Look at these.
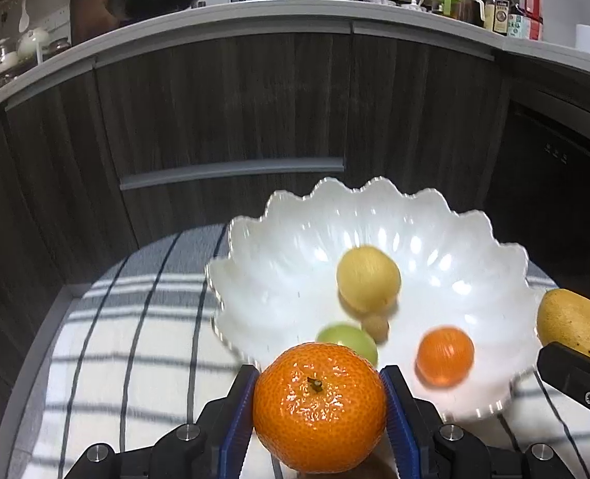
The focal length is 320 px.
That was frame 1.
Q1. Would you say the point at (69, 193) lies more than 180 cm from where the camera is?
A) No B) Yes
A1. A)

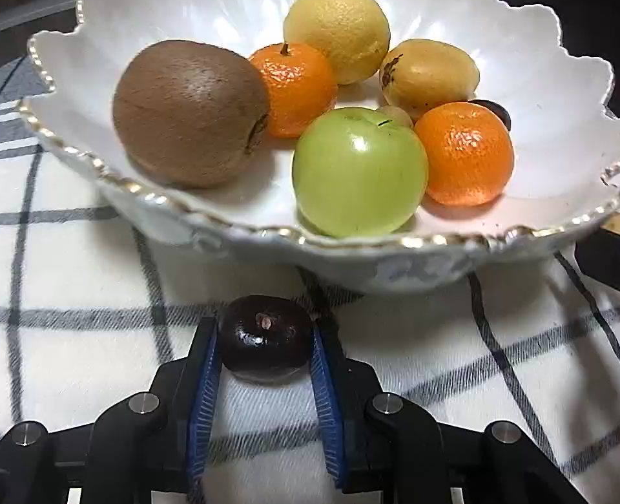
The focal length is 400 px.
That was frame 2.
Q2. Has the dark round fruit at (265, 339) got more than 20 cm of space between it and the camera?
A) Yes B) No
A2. B)

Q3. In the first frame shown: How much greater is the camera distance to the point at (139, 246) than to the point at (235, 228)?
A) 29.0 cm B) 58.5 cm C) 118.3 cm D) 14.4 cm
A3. B)

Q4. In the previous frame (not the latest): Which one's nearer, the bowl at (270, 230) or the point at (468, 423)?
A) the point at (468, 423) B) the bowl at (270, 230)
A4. A)

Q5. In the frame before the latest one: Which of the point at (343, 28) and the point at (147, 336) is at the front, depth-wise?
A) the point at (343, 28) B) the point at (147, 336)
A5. B)

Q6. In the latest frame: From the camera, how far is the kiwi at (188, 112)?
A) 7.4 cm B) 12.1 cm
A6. B)

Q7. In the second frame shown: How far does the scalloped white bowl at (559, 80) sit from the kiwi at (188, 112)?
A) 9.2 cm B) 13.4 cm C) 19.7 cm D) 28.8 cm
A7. C)

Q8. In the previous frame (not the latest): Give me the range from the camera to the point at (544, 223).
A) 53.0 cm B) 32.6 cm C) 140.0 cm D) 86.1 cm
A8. A)

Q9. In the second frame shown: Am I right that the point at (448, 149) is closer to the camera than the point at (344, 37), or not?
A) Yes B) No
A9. A)

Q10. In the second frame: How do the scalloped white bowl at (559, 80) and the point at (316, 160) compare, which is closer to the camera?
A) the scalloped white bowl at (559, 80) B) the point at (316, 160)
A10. B)

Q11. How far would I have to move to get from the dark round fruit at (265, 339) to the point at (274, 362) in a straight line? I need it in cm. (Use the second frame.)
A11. 0.7 cm

